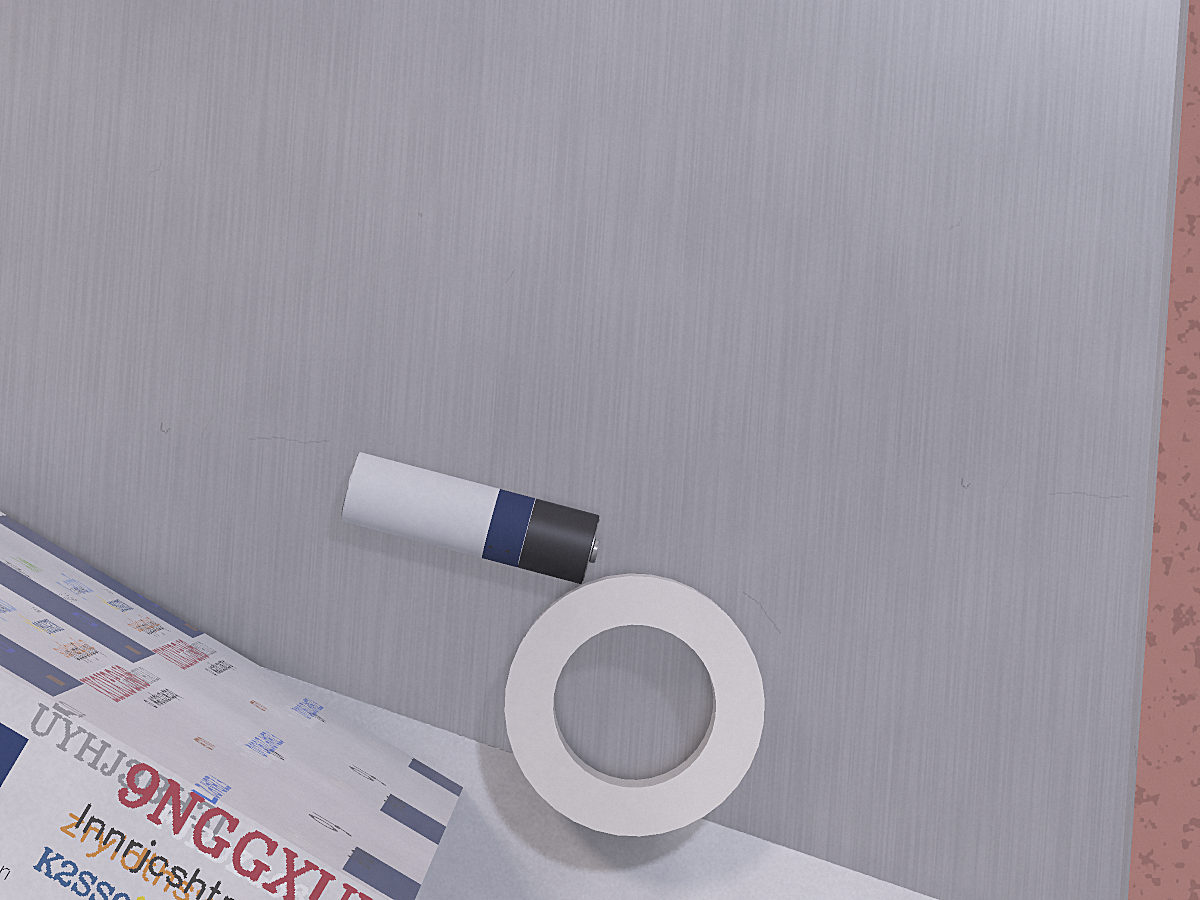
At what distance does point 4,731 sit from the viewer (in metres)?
0.550

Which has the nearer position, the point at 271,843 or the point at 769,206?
the point at 271,843

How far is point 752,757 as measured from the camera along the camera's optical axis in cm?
74.9

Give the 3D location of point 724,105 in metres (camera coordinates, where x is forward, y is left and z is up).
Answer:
(0.771, -0.025, 0.070)

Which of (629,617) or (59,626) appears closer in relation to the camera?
(59,626)

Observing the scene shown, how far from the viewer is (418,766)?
75.7 centimetres

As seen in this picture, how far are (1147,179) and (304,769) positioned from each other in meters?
0.231

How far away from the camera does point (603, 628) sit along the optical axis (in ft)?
2.459

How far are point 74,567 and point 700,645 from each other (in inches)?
4.85

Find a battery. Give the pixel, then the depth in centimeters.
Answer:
[470,518], 75.6 centimeters

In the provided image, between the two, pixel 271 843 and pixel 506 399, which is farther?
pixel 506 399

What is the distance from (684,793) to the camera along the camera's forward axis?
29.51 inches

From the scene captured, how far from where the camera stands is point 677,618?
29.51 inches

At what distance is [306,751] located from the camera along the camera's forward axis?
0.672 m

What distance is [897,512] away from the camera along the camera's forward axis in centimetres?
77.1

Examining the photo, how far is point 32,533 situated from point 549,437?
0.345 ft

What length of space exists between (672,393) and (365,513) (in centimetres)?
6.7

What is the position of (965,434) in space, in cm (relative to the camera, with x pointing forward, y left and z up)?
(77.1, -7.4, 0.3)
